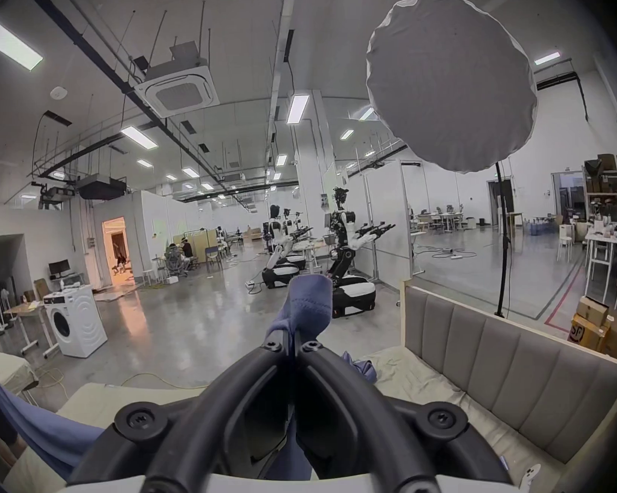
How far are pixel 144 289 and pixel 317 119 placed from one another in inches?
282.61

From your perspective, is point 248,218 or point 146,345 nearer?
point 146,345

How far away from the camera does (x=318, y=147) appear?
6.015 metres

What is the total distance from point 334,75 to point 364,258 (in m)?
5.161

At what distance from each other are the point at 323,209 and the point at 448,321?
5.646 metres

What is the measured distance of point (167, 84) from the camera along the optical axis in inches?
71.64

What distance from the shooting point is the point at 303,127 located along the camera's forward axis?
19.373 ft

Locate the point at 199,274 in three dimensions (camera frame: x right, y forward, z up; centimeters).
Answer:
(-344.1, 614.0, -88.8)

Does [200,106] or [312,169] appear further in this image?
[312,169]

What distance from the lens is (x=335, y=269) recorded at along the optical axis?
261.7 cm

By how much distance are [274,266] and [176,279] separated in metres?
3.421

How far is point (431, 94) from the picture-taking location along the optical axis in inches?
27.47

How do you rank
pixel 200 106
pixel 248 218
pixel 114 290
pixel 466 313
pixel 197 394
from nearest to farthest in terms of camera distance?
pixel 466 313
pixel 197 394
pixel 200 106
pixel 114 290
pixel 248 218

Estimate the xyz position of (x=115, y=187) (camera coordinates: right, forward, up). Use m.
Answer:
(-6.158, 4.808, 1.905)

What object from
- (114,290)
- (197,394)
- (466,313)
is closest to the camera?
(466,313)

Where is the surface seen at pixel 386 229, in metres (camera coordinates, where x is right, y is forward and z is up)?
(0.923, 2.436, 0.195)

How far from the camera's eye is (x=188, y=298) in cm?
392.3

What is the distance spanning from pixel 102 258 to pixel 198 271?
12.187 ft

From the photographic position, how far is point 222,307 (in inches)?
129.65

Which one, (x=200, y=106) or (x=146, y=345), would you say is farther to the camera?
(x=200, y=106)

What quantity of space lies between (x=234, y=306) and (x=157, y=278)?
4118mm

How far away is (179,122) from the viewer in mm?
5458

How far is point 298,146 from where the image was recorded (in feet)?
19.669
